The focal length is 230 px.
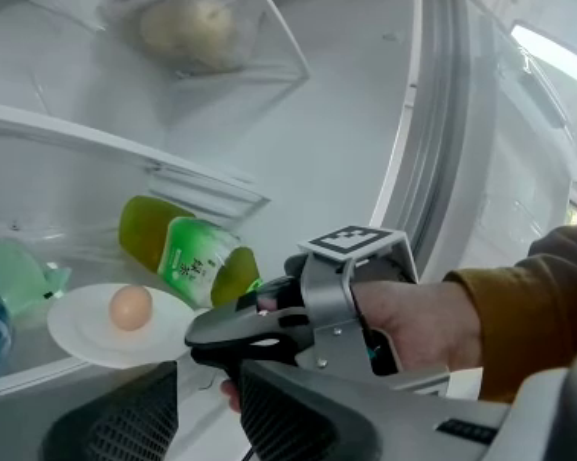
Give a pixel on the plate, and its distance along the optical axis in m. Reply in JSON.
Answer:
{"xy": [95, 336], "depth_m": 0.138}

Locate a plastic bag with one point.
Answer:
(190, 20)

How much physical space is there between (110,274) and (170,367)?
309 mm

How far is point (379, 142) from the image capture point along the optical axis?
0.32 metres

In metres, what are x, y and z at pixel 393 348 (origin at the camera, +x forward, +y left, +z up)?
(0.122, -0.062, -0.064)

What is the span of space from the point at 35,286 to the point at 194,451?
11.18 inches

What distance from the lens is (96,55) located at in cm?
24.4

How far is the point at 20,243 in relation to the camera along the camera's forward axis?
0.647 feet

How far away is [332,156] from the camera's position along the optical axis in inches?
13.23

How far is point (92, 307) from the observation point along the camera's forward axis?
0.16m

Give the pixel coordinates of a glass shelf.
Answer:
[34, 127]

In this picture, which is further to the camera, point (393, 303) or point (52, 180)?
point (52, 180)

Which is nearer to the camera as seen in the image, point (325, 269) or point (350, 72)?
point (325, 269)

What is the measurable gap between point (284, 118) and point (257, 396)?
0.36 metres

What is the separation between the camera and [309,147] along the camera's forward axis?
13.54 inches

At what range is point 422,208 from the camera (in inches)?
11.84

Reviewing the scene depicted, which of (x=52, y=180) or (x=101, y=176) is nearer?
(x=52, y=180)

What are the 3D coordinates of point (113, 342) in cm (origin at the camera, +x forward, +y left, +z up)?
(14.4, 14.4, -9.8)

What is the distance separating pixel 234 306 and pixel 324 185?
22.6 centimetres

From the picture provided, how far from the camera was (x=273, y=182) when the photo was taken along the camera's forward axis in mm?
359
